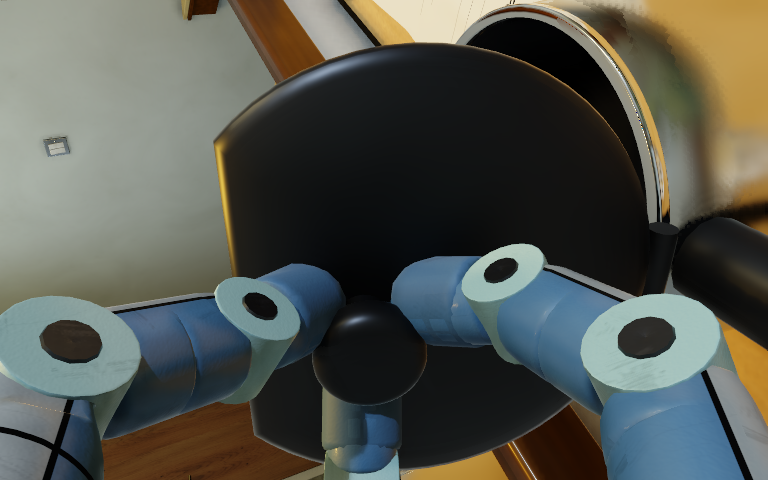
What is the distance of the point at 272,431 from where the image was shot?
0.513 ft

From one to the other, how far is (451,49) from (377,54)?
0.049ft

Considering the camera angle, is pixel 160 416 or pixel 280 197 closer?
pixel 160 416

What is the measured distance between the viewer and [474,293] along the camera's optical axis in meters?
0.107

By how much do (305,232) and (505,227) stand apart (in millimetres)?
44

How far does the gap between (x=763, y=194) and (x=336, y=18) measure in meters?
0.709

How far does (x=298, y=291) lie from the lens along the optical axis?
0.114 metres

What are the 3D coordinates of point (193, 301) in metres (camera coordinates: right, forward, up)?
(-0.031, 0.096, -0.010)

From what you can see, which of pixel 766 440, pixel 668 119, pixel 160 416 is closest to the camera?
pixel 766 440

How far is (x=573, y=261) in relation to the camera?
13.9cm

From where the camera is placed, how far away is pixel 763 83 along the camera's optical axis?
0.161 metres

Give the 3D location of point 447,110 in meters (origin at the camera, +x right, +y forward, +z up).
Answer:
(0.013, 0.121, 0.026)

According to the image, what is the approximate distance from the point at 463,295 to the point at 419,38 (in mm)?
580

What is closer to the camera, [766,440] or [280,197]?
[766,440]

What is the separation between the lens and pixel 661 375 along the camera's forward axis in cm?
7.2

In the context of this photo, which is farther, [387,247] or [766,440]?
[387,247]

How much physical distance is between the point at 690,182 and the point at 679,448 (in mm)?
108

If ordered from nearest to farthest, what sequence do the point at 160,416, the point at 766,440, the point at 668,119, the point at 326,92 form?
the point at 766,440 → the point at 160,416 → the point at 326,92 → the point at 668,119

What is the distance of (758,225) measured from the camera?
0.533ft

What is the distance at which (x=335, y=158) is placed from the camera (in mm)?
122

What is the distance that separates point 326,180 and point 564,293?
2.13 inches

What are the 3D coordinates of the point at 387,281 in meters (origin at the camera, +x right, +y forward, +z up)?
(0.001, 0.134, -0.009)

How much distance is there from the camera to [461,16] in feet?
1.856
